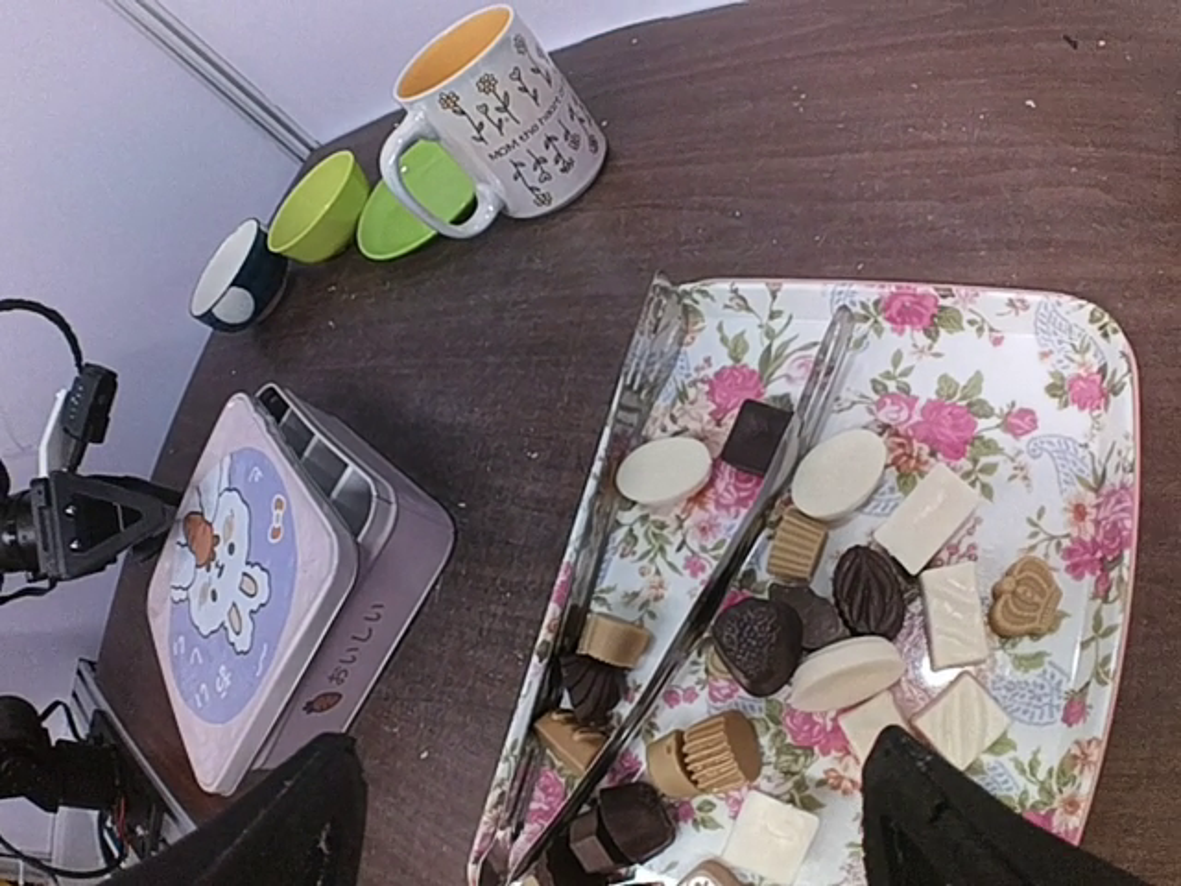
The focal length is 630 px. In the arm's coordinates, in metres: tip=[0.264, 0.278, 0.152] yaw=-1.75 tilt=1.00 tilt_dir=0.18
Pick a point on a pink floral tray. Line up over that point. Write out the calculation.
Pink floral tray: at (1006, 386)
Where the gripper would land: (791, 749)
Gap right in the picture: about 0.104 m
Gap up in the picture: about 0.118 m
Picture right, in the arm's axes = (cos(yaw), sin(yaw)) = (cos(-1.75), sin(-1.75)) = (-0.178, -0.984)
Picture up, in the arm's axes = (-sin(yaw), cos(yaw)) = (0.984, -0.178)
Move = gap right * picture right + gap up * picture up = 0.104 * (-0.178, -0.984) + 0.118 * (0.984, -0.178) = (0.098, -0.123) m
New position = tip + move = (0.264, 0.278) + (0.098, -0.123) = (0.362, 0.155) m
Length of the move = sqrt(0.098^2 + (-0.123)^2) = 0.157 m
Lined up before the move (within 0.02 m)? 0.157 >= 0.02, so no
